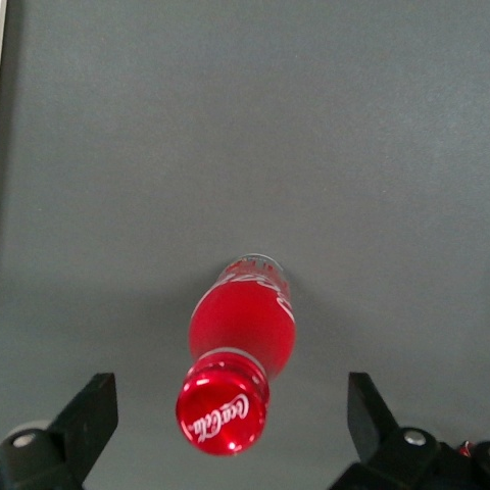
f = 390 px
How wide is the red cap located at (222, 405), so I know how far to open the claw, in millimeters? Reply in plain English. The breadth of the red cap located at (222, 405) is about 26 mm.
